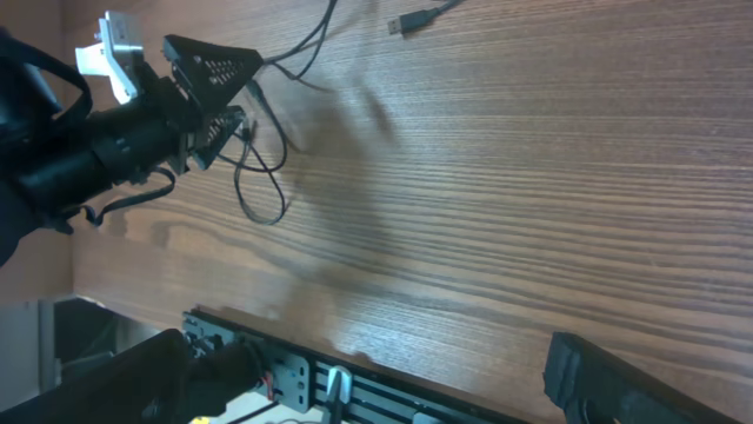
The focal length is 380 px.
Which way to the black rail at [357, 383] from the tool tip, left or right? Left
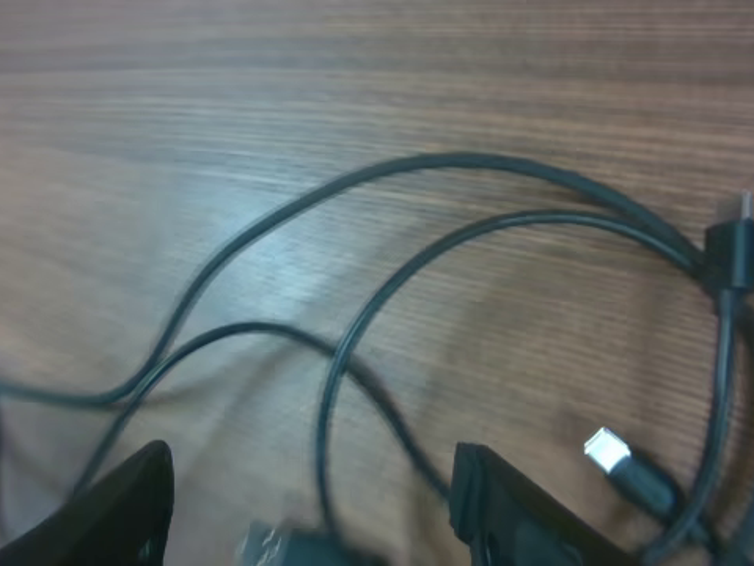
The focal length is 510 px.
Which way to the silver-tipped plug from the tool tip, left or right? Right
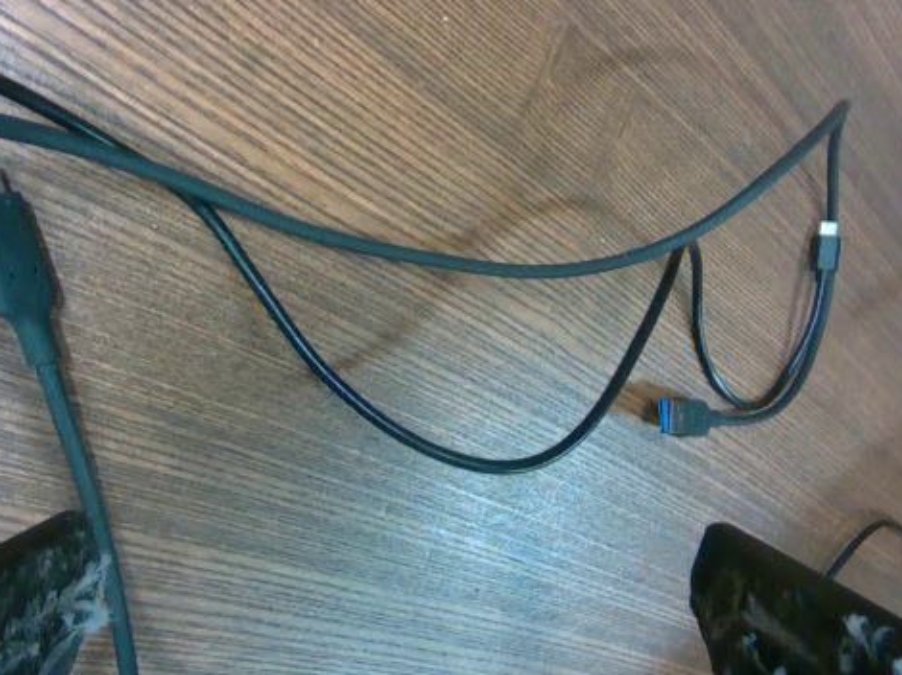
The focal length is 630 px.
Which way to the USB plug at [6, 244] from the tool tip, left or right? Left
